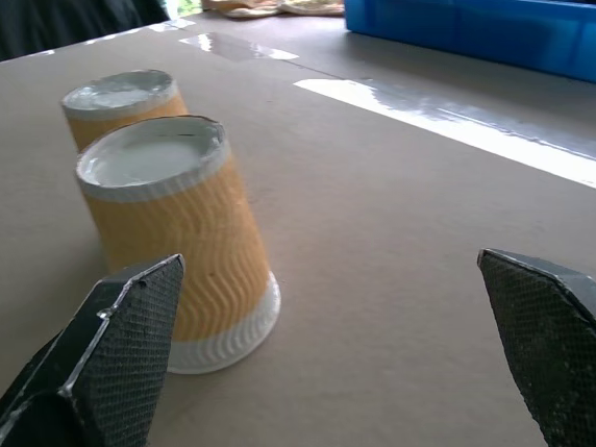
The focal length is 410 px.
Taking 80 cm as the threshold, is the surface at (323, 60) beyond it from the camera? No
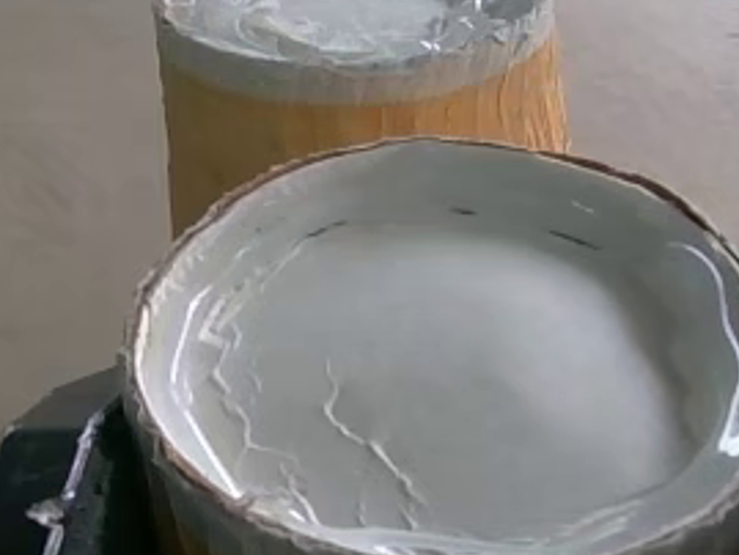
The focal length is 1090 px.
Taking 13 cm as the threshold, is the surface at (309, 333) beyond it from the camera? No
